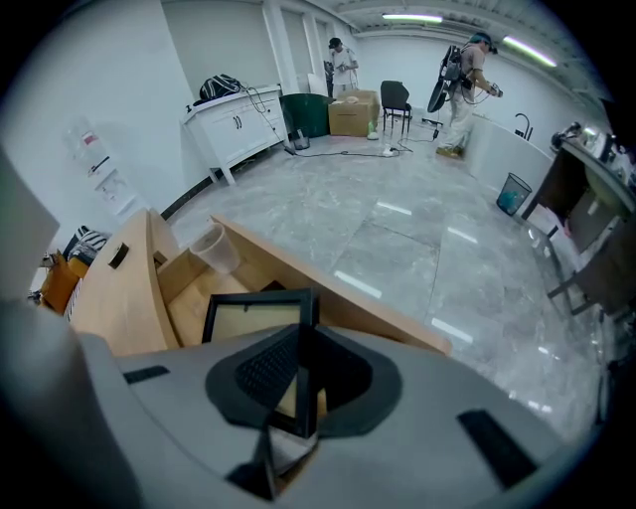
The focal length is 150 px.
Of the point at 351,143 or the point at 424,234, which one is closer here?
the point at 424,234

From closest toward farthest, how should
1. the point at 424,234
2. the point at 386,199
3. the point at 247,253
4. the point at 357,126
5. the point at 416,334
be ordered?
the point at 416,334, the point at 247,253, the point at 424,234, the point at 386,199, the point at 357,126

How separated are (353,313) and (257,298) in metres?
0.092

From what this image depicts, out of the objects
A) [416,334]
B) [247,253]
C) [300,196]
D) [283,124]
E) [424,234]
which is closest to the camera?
[416,334]

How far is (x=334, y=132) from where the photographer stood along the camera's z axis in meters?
1.847

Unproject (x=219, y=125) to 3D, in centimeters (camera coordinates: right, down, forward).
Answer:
(-79.4, -115.3, 96.8)

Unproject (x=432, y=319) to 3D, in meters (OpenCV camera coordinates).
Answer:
(0.447, 0.232, 0.424)

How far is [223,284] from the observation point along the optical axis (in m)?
0.247

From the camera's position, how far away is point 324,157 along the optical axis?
1.361 metres

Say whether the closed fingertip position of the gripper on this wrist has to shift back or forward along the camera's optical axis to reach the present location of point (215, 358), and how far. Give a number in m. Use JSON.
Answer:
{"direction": "back", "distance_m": 0.047}

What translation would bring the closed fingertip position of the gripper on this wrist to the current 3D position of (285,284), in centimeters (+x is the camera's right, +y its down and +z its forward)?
(-2.6, -1.0, 10.7)

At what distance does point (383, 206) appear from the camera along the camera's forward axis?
80.0 centimetres

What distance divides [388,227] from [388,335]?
0.703 m

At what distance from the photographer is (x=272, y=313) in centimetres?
12.4

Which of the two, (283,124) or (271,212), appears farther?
(283,124)

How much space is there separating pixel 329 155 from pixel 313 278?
1637 millimetres

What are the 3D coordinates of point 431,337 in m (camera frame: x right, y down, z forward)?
(0.106, 0.071, 0.098)

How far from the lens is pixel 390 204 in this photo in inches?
31.62

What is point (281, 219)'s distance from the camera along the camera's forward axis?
86.7 centimetres

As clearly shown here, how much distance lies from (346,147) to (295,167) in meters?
0.710

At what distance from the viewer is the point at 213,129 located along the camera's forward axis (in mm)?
947

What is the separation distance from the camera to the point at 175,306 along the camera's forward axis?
0.223 m

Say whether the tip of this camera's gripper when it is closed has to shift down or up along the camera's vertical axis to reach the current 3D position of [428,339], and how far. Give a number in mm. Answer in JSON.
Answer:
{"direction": "down", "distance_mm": 19}

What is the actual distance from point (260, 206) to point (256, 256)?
0.885m

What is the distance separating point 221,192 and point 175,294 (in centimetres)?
142.7

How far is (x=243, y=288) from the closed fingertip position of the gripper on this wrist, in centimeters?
16.7

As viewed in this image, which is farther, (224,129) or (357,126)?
(357,126)
